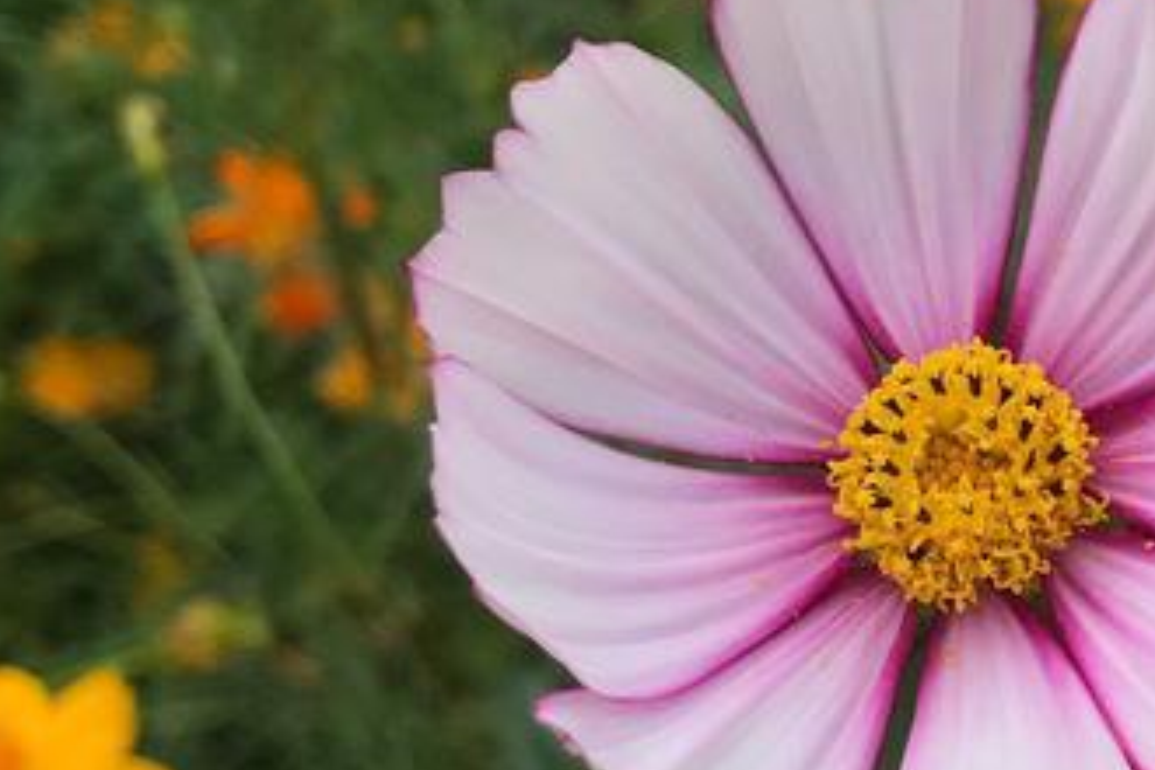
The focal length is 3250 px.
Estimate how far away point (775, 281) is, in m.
0.340
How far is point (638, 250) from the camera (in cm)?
33.1
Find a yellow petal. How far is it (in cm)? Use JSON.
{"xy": [85, 747], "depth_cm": 39.8}
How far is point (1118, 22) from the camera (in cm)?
32.7
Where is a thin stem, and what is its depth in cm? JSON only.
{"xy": [236, 372], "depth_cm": 40.5}
